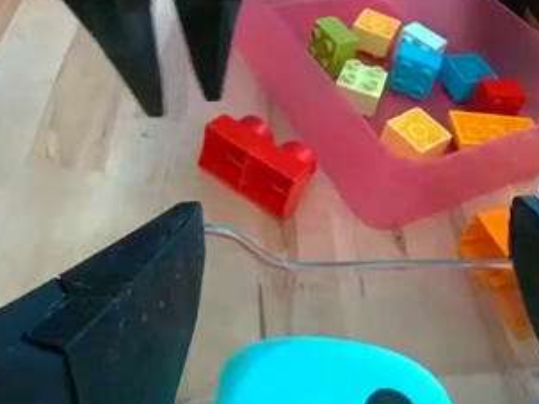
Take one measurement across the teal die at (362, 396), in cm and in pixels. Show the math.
Physical size ≈ 7.6 cm
Endpoints: (216, 396), (449, 396)
Size in the image = 449 - 216 = 233 px
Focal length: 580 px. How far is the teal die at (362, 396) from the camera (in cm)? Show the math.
Depth = focal length × physical size / size in the image = 580 × 7.6 / 233 = 18.9 cm
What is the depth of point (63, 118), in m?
0.36
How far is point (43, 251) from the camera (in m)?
0.29
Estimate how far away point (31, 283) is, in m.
0.28
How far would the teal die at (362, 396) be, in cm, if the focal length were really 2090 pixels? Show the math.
Depth = focal length × physical size / size in the image = 2090 × 7.6 / 233 = 68.2 cm
